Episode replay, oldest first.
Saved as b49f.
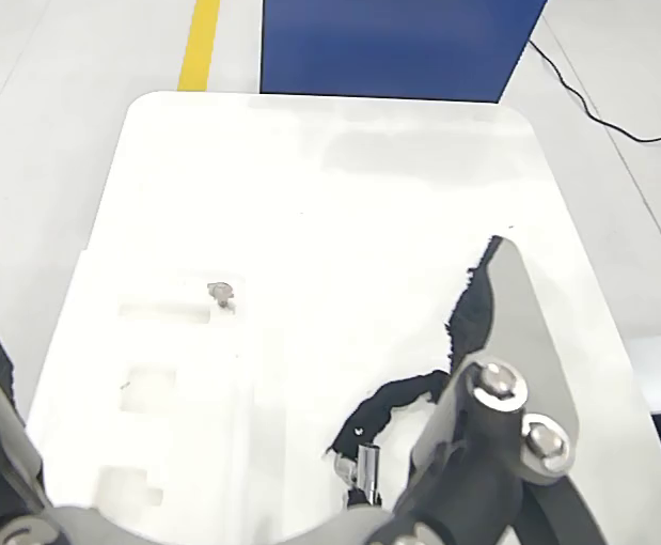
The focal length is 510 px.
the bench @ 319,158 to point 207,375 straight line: 35.6 centimeters
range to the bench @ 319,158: 71.1 centimeters
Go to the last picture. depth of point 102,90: 157.1 centimeters
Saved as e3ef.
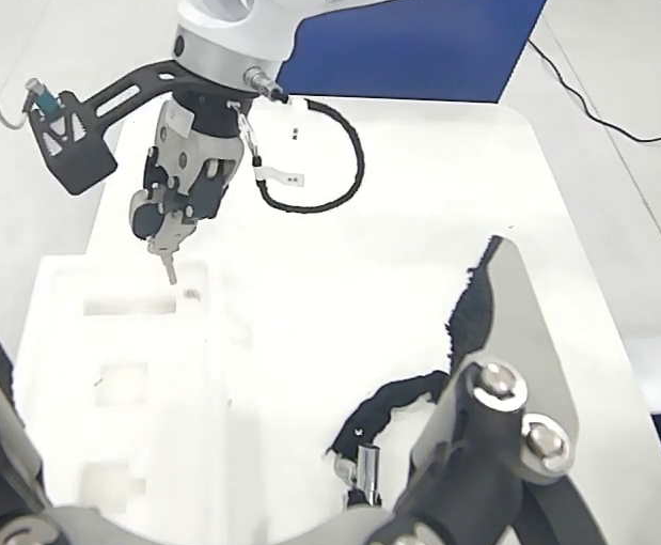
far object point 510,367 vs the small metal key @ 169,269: The small metal key @ 169,269
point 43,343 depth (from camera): 46.8 centimeters
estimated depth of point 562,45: 204.3 centimeters
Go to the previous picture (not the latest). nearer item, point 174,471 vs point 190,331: Point 174,471
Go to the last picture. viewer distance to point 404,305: 60.0 centimeters
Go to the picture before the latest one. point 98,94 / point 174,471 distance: 149.8 centimeters
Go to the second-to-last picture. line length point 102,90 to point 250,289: 134.9 centimeters
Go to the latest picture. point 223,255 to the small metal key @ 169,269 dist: 16.2 centimeters
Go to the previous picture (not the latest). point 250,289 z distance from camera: 58.2 centimeters
